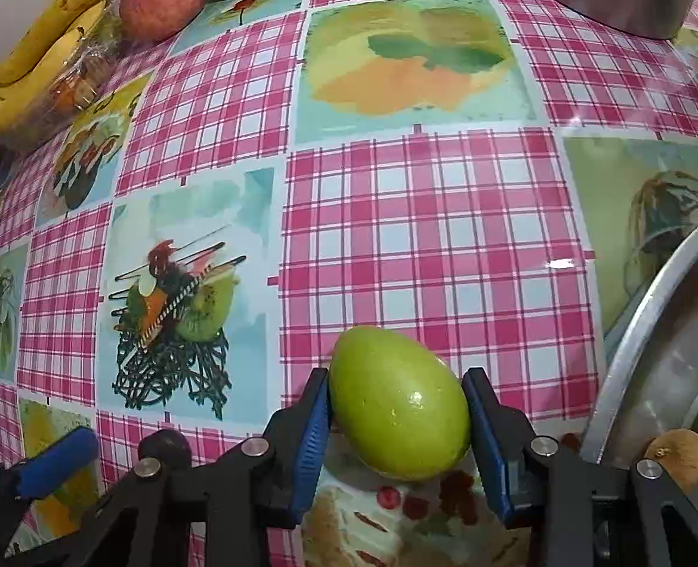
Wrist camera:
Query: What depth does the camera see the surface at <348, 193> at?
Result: approx. 15.3 centimeters
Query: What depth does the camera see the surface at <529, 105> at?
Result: approx. 14.2 centimeters
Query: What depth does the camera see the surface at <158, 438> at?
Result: approx. 13.2 centimeters
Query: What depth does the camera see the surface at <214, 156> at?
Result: approx. 17.8 centimeters
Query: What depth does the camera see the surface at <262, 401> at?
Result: approx. 14.1 centimeters
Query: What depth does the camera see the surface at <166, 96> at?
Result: approx. 20.6 centimeters
